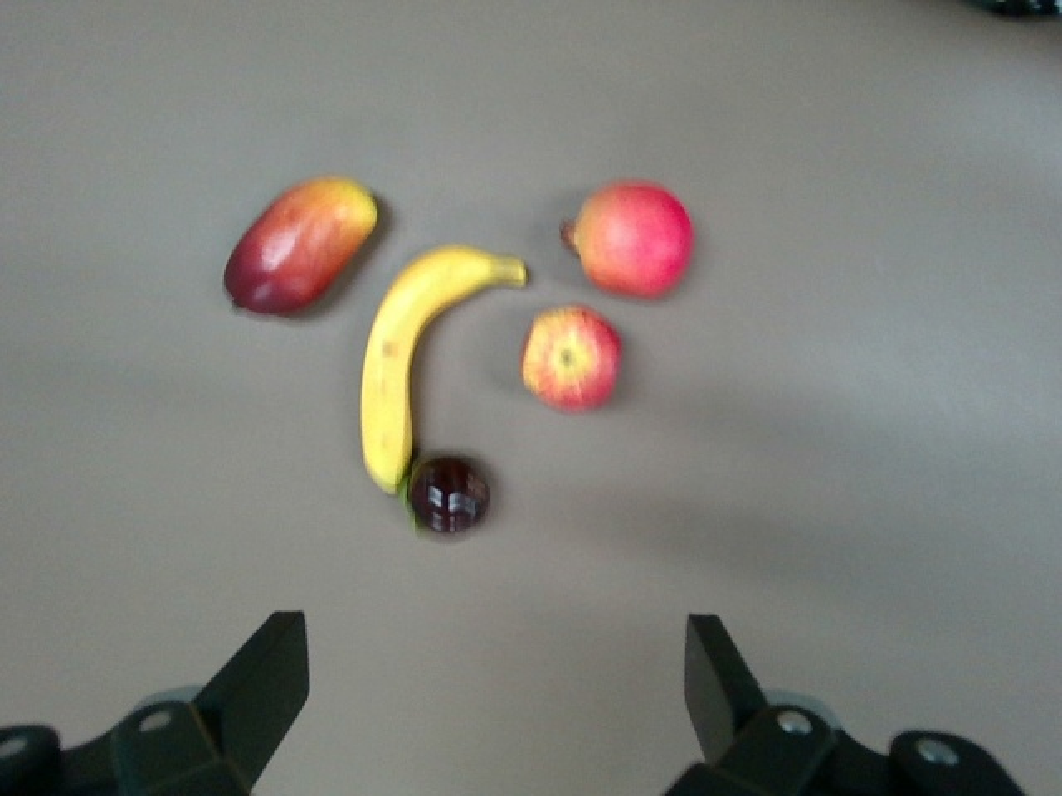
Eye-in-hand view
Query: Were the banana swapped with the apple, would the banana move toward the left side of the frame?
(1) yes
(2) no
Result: 2
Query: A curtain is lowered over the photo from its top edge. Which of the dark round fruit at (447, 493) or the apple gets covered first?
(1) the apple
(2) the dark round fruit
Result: 1
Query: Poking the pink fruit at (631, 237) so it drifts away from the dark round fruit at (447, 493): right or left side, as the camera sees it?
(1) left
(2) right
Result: 1
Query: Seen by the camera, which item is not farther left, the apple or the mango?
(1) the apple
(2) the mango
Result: 1
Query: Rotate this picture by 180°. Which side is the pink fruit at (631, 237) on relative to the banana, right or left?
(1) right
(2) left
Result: 2
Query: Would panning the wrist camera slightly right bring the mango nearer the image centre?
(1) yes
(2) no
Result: 2
